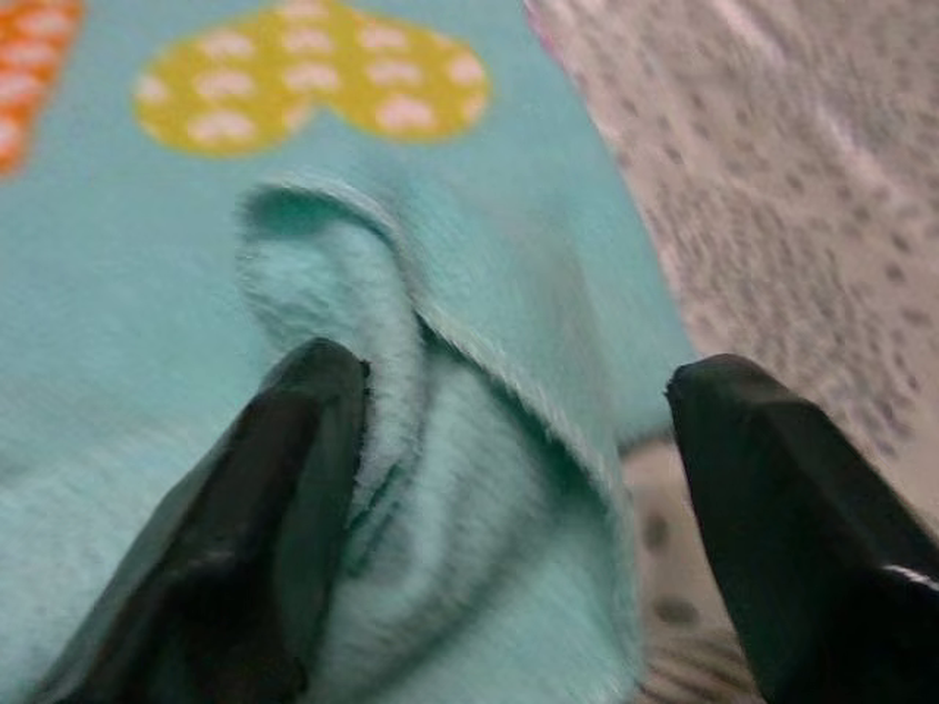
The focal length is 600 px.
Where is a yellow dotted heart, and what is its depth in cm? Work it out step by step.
Position in the image: (316, 87)
Edges: (137, 88), (481, 59)
Apparent size = sqrt((481 - 137)^2 + (88 - 59)^2) = 345 px
True size ≈ 12.2 cm
Depth = focal length * true size / apparent size = 600 * 12.2 / 345 = 21.2 cm
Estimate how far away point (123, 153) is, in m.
0.18
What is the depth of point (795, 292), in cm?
16.8
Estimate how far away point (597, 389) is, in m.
0.12
